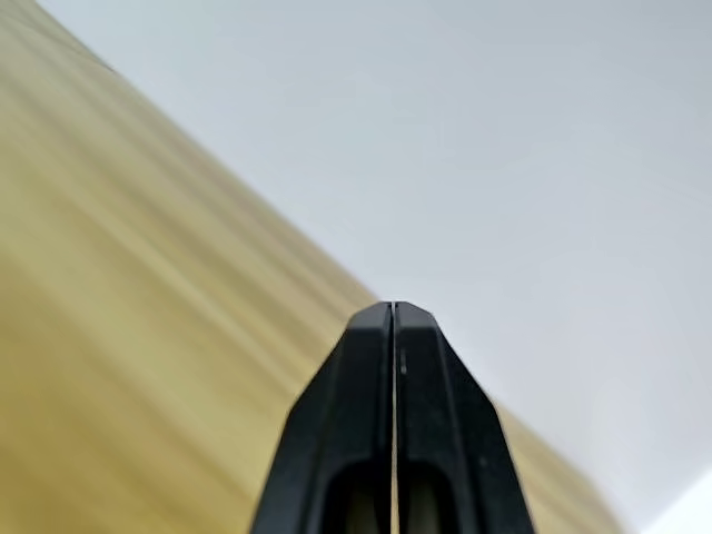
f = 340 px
From the viewpoint of this photo, the surface at <332, 362> is 0.069 m away.
Relative to the camera, the surface at <477, 386> sits at a depth of 0.065 m.
As the crow flies, the surface at <332, 362> to the surface at <477, 386> is 0.029 m.
